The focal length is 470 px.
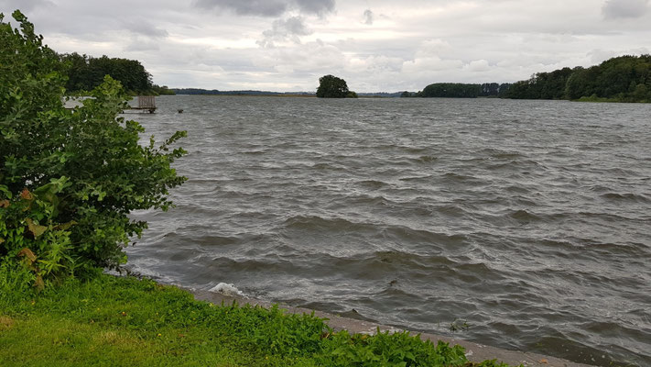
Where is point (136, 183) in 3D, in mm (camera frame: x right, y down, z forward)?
(-2822, 7, 7086)

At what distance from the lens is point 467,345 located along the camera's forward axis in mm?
6031

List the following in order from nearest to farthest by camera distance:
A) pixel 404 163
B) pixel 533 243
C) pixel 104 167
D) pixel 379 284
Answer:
pixel 104 167 → pixel 379 284 → pixel 533 243 → pixel 404 163

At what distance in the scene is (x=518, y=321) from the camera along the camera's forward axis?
8.09 m

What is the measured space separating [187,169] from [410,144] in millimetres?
16375

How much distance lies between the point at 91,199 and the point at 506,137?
3720cm

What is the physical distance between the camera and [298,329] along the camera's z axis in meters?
5.40

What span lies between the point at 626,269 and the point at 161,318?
9.99 meters

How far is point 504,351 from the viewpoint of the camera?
597cm

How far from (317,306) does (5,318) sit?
469 cm

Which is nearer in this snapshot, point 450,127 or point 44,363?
point 44,363

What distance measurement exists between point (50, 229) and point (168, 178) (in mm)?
1711

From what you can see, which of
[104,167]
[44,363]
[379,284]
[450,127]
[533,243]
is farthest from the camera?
[450,127]

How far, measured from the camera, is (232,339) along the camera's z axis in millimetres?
5410

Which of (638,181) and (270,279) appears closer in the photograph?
(270,279)

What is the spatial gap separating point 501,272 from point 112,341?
313 inches

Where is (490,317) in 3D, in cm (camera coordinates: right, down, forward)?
(285, 232, 818)

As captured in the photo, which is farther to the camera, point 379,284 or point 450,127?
point 450,127

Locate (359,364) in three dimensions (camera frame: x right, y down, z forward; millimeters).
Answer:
(334, 1785, 4676)

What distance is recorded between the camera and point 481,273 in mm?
10086

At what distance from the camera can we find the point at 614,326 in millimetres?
7941

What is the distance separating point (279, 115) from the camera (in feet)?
244

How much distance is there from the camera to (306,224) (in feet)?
44.4
